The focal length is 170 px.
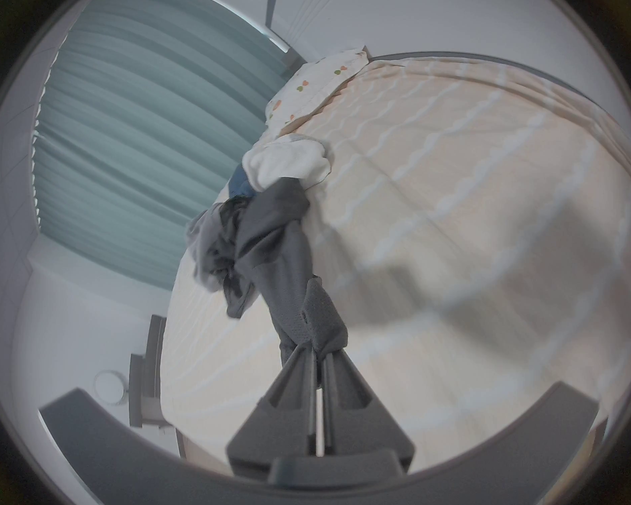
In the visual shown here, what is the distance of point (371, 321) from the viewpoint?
153 mm

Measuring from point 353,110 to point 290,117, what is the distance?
0.789ft

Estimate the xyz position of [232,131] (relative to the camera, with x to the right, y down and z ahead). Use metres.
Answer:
(-0.658, -0.961, 1.122)

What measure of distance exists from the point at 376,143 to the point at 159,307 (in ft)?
10.70

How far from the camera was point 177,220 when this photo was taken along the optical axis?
152.9 centimetres

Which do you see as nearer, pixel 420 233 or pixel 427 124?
pixel 420 233

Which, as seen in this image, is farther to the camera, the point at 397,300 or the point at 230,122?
the point at 230,122

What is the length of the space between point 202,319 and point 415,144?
0.68 metres

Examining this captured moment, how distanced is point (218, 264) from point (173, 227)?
181.5cm

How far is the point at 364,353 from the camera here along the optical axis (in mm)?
146

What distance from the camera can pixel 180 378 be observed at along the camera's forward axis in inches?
19.73

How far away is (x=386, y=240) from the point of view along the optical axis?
173 millimetres

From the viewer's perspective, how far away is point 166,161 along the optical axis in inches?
42.88

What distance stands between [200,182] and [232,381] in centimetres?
165.2

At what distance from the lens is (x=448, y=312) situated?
11.1 cm

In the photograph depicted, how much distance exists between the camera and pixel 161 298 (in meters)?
2.13

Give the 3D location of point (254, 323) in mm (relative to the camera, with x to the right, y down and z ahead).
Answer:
(-106, 124, 281)

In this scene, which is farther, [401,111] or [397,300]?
[401,111]

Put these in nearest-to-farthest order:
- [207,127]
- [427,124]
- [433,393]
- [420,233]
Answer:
[433,393] < [420,233] < [427,124] < [207,127]

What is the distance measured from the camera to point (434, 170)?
160 mm

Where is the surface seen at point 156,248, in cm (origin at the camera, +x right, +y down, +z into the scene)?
(-197.5, -5.1, 167.7)

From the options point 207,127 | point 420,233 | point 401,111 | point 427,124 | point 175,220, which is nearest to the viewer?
point 420,233

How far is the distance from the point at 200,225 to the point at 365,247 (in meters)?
0.40
